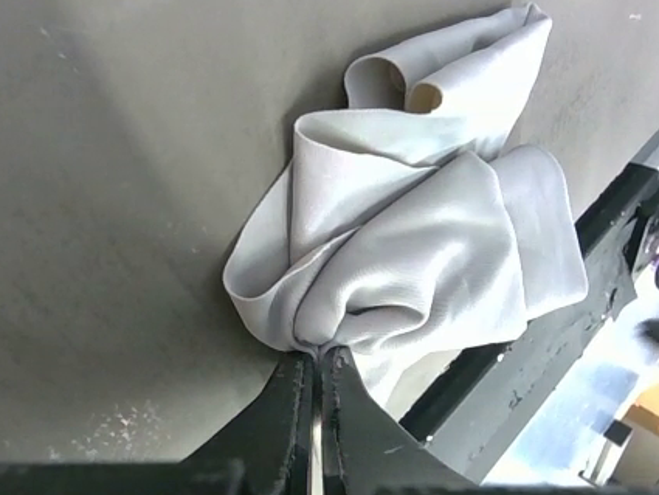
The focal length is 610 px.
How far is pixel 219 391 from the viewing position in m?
0.137

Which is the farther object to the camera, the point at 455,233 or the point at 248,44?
the point at 455,233

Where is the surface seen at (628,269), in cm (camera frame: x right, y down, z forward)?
(18.5, 1.4, 37.6)

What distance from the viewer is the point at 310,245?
0.418ft

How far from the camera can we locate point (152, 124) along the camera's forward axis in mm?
93

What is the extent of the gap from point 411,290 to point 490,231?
0.028 meters

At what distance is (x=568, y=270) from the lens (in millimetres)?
175

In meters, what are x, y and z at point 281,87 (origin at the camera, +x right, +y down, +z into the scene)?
(-0.009, -0.028, 0.109)

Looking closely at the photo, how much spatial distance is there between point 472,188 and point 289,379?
0.063m

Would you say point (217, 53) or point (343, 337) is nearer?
point (217, 53)

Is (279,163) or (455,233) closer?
(279,163)

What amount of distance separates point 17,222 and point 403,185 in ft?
0.266

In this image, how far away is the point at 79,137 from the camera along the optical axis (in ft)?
0.278

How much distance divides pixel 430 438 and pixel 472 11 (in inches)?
7.31

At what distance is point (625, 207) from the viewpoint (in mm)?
329

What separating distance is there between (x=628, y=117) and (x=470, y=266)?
16.2 cm

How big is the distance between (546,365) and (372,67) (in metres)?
0.271

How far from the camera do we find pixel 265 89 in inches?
4.18

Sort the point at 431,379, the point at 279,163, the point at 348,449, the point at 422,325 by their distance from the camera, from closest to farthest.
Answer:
1. the point at 348,449
2. the point at 279,163
3. the point at 422,325
4. the point at 431,379

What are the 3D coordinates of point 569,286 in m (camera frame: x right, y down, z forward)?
(0.069, 0.011, 0.176)

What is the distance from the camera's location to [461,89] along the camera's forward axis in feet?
0.410

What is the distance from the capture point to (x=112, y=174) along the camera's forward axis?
91mm

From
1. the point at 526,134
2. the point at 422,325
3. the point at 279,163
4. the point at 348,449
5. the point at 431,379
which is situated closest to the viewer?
the point at 348,449
